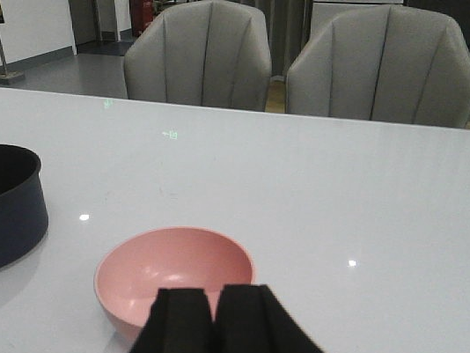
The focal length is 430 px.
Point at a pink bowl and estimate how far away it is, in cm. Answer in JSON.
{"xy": [169, 257], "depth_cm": 42.5}
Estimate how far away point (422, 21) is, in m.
1.17
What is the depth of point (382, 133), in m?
0.80
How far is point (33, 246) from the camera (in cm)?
49.2
